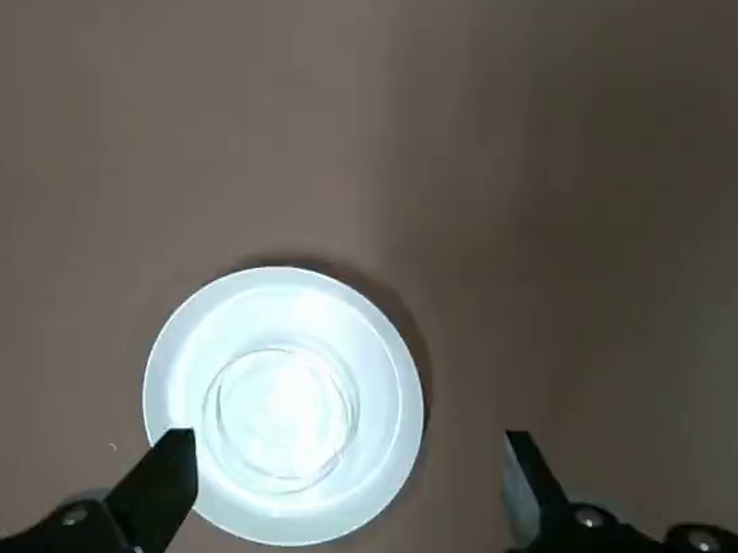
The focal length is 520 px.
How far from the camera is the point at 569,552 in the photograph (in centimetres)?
8.5

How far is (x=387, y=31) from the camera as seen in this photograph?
0.323 meters

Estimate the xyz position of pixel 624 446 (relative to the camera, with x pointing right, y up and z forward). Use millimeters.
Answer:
(164, -109, 329)

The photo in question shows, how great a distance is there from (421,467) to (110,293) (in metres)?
0.243

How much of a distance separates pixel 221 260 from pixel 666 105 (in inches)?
11.70

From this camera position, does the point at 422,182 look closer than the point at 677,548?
No

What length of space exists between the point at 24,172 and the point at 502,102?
32.6 centimetres

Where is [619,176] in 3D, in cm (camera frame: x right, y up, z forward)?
(15.5, 6.2, 31.5)

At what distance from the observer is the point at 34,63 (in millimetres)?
352

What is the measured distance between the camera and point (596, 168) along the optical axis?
0.316m

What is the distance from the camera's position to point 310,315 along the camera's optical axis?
0.340m

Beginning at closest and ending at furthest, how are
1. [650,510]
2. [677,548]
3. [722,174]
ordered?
[677,548]
[722,174]
[650,510]

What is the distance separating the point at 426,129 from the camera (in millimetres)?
326

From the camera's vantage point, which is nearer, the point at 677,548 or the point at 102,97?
the point at 677,548

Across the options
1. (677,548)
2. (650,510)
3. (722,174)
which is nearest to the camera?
(677,548)

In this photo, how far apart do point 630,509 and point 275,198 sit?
30.7 centimetres

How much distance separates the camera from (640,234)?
31.7 cm

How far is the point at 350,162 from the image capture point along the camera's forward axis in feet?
1.095

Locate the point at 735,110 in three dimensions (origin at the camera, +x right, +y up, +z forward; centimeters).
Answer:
(22.1, 10.0, 30.4)

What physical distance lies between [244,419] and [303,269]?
0.110m

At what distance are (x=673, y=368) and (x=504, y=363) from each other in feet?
0.344

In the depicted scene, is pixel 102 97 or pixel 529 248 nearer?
pixel 529 248

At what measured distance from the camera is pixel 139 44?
0.343m
